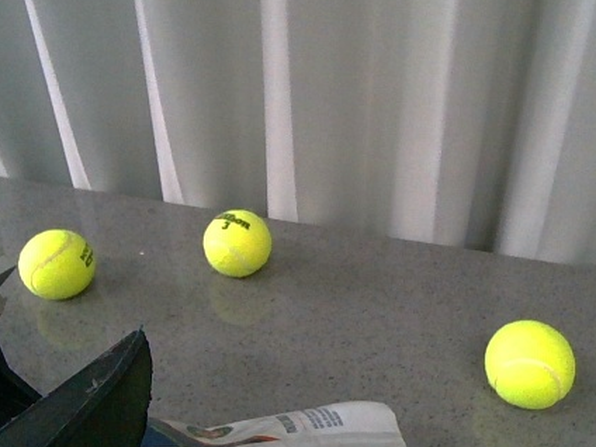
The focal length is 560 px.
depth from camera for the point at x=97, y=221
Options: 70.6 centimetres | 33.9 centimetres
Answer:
70.6 centimetres
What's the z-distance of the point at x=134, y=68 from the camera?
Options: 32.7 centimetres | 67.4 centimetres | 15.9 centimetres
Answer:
67.4 centimetres
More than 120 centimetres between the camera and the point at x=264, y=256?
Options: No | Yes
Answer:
No
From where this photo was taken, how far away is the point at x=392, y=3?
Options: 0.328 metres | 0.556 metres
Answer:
0.556 metres
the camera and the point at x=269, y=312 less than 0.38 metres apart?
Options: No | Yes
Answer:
No
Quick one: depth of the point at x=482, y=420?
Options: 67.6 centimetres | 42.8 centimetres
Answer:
42.8 centimetres
